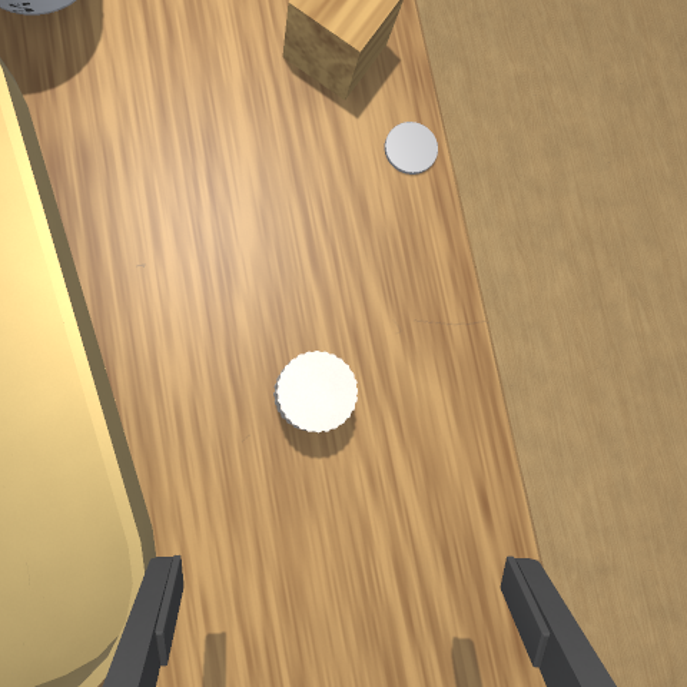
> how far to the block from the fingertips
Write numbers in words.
Seven inches.
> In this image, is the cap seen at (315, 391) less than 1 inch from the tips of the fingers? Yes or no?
No.
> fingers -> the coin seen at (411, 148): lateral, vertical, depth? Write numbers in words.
Right by one inch, up by three inches and forward by six inches.
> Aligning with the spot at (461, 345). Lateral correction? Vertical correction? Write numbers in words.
Right by two inches and up by zero inches.
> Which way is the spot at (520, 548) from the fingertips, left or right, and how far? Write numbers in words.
Right by three inches.
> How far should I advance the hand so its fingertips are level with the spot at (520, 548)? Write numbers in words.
Three inches.
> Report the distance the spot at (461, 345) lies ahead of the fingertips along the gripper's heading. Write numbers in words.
Four inches.
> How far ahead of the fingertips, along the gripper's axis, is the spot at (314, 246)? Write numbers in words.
Five inches.
